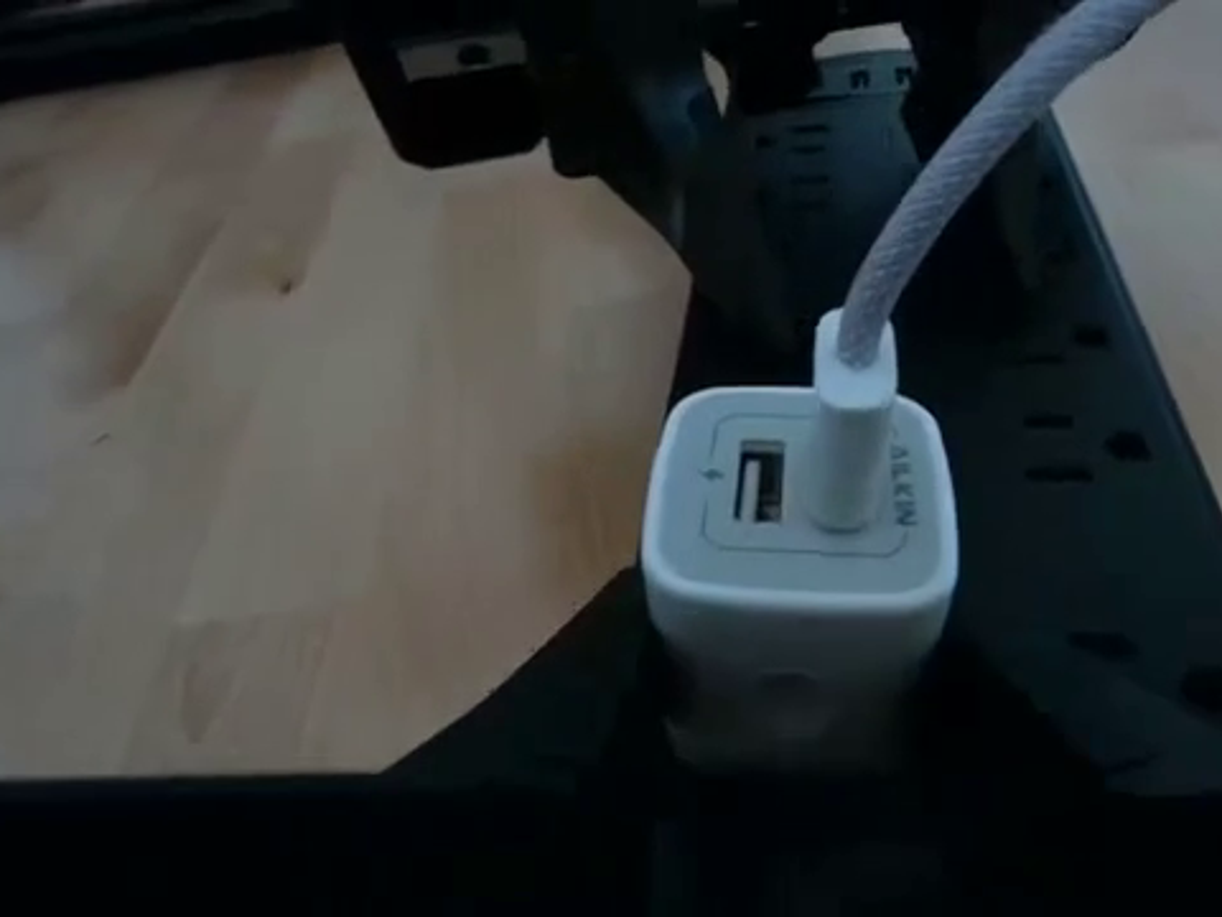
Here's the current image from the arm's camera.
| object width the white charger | 32 mm |
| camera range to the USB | 80 mm |
